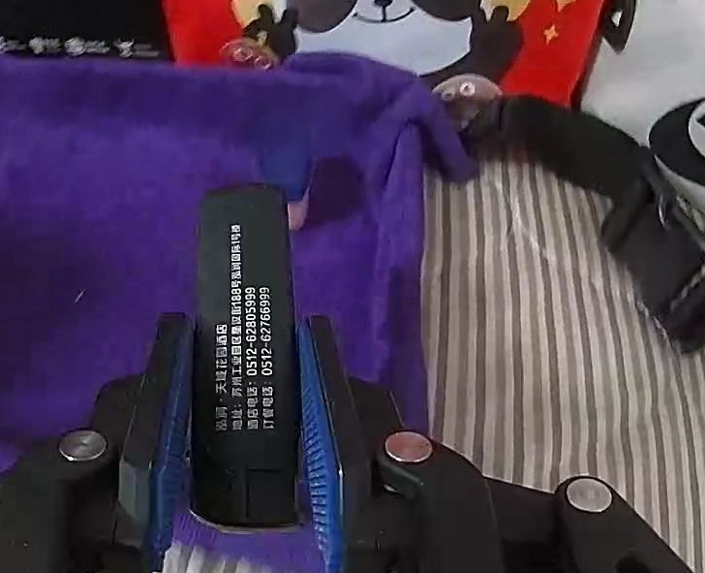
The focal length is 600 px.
Of the two, pixel (272, 438) and pixel (107, 179), the one nearest the camera is pixel (272, 438).
The image puts pixel (331, 218) at a depth of 265 millimetres.
The segment joining pixel (107, 179) and pixel (568, 322) has a length of 225 millimetres.
Looking through the camera, pixel (433, 40) is about 275 millimetres away.
The distance separating pixel (272, 438) and pixel (433, 40) is roughly 229 millimetres.
